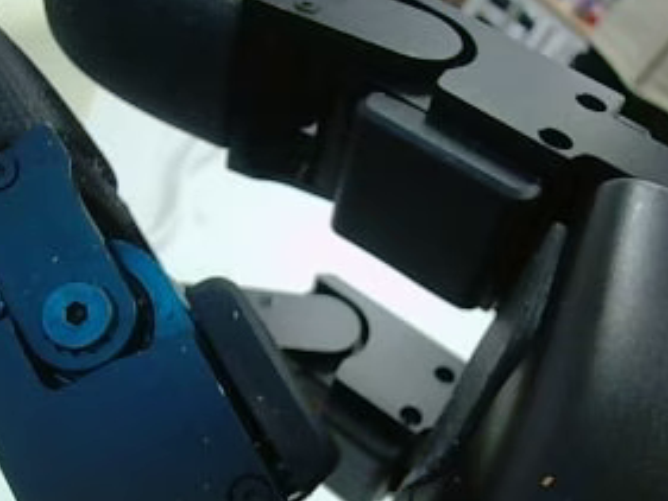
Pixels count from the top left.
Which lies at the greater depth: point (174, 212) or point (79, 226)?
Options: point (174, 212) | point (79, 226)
point (174, 212)
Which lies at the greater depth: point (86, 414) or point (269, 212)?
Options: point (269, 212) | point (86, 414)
point (269, 212)
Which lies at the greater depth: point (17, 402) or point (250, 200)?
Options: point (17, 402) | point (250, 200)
point (250, 200)
